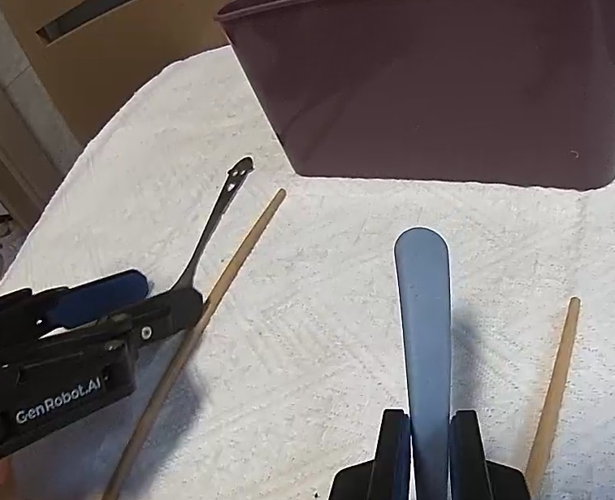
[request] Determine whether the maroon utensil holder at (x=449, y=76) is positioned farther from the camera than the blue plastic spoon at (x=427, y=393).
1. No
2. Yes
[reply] 2
